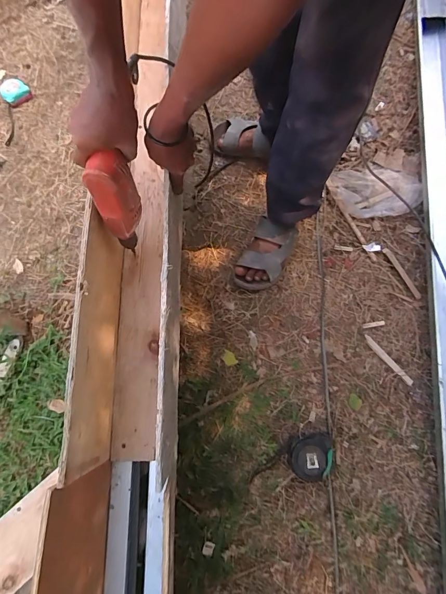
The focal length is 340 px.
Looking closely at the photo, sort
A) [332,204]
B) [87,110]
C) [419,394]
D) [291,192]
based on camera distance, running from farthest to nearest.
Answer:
[332,204]
[419,394]
[291,192]
[87,110]

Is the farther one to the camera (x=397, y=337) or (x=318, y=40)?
(x=397, y=337)

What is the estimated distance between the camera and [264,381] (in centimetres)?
76.0

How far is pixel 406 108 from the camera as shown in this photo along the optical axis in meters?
0.976

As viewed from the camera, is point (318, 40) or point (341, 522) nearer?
point (318, 40)

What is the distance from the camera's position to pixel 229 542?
67.5 cm

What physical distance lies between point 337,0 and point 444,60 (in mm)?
768

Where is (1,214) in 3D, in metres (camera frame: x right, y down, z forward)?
(-0.545, -0.204, 0.840)

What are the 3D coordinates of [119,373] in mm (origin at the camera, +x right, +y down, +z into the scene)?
(-189, 140, 625)

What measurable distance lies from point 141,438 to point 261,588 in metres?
0.387

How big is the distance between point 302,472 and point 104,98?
2.398 feet

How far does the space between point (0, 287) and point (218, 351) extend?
0.527 meters

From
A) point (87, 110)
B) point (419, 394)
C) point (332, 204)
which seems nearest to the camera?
point (87, 110)

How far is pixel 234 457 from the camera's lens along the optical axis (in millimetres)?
716

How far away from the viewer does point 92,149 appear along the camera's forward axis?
1.449ft

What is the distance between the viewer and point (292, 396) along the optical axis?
76.2 cm

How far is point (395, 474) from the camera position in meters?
0.716

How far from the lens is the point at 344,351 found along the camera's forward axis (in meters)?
0.788

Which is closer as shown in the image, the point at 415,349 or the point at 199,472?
the point at 199,472

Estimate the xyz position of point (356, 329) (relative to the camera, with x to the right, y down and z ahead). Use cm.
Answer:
(31.4, 7.7, 80.5)

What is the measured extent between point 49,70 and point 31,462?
3.398 feet

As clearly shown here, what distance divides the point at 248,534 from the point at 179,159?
28.09 inches

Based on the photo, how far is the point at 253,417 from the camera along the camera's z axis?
0.743 meters
